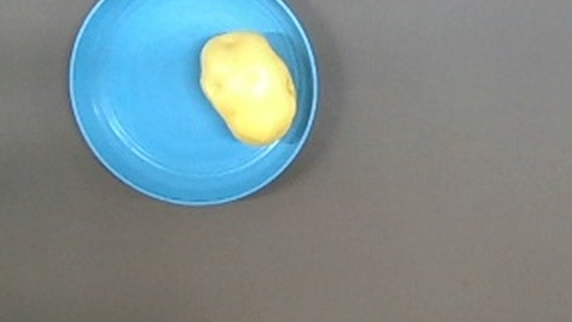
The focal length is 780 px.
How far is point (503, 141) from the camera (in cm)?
65.3
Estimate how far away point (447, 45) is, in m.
0.639
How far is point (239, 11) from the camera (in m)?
0.628
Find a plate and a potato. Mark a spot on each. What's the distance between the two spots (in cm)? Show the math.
Plate: at (139, 125), depth ~ 64.3 cm
Potato: at (249, 85), depth ~ 59.1 cm
Gap in the image plane ~ 10.4 cm
Depth gap = 64.3 - 59.1 = 5.2 cm
Straight-line distance = sqrt(gap in the image plane**2 + depth gap**2) = sqrt(10.4**2 + 5.2**2) = 11.6 cm
